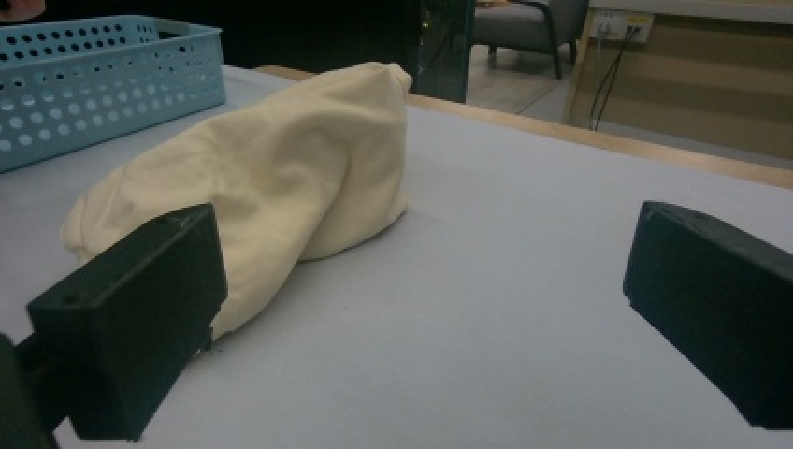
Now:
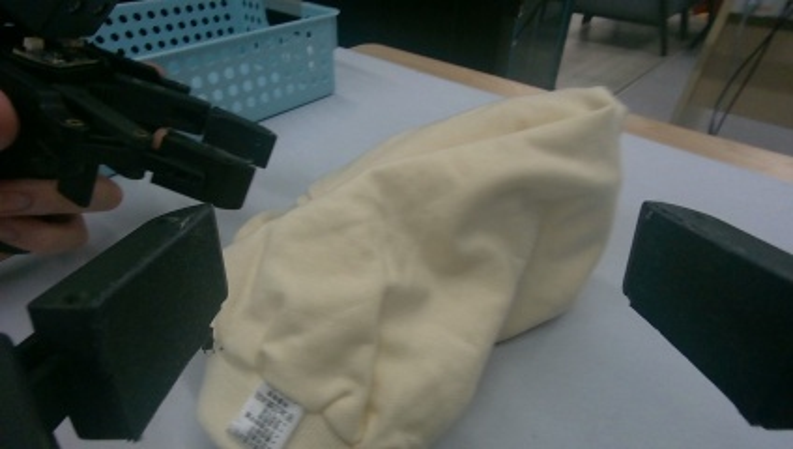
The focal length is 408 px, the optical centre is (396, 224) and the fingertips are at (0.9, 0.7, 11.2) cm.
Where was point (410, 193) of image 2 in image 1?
[238, 135]
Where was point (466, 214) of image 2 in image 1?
[279, 146]
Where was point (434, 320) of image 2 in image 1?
[260, 223]
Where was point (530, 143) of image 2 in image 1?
[324, 94]
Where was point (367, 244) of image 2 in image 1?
[201, 168]
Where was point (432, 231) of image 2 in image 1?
[257, 161]
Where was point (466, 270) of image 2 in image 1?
[287, 191]
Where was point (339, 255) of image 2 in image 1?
[179, 176]
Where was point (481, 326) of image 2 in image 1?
[295, 225]
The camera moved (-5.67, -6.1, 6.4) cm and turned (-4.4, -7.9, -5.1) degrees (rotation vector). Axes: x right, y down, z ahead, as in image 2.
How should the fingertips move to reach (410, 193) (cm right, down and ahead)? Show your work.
In image 1: (238, 135)
Lens distortion: small
Without the rotation = (238, 135) rotated by (4.4, 7.9, 5.1) degrees = (307, 95)
Parallax in x = 307 - 410 = -103 px
Pixels from centre = 307 - 396 = -89 px
Depth = (focal length * move right - pixels from centre * move ahead) / parallax = (408 * (-5.67) - (-89) * 6.4) / (-103) = (-2313.36 - (-569.6)) / (-103) = -1743.76 / (-103) = 16.9 cm
Right of the camera = (x - centre x) * depth / focal length = (410 - 396) * 16.9 / 408 = 0.6 cm
Down from the camera = (y - centre y) * depth / focal length = (193 - 224) * 16.9 / 408 = -1.3 cm
From the fingertips = (right, down, depth) - fingertips = (0.6, -1.3, 16.9) - (0.9, 0.7, 11.2) = (-0.3, -2.0, 5.7) cm
Between the fingers? no
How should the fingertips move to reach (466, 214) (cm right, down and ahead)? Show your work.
In image 1: (279, 146)
Lens distortion: small
Without the rotation = (279, 146) rotated by (4.4, 7.9, 5.1) degrees = (345, 108)
Parallax in x = 345 - 466 = -121 px
Pixels from centre = 345 - 396 = -51 px
Depth = (focal length * move right - pixels from centre * move ahead) / parallax = (408 * (-5.67) - (-51) * 6.4) / (-121) = (-2313.36 - (-326.4)) / (-121) = -1986.96 / (-121) = 16.4 cm
Right of the camera = (x - centre x) * depth / focal length = (466 - 396) * 16.4 / 408 = 2.8 cm
Down from the camera = (y - centre y) * depth / focal length = (214 - 224) * 16.4 / 408 = -0.4 cm
From the fingertips = (right, down, depth) - fingertips = (2.8, -0.4, 16.4) - (0.9, 0.7, 11.2) = (1.9, -1.1, 5.2) cm
Between the fingers? no
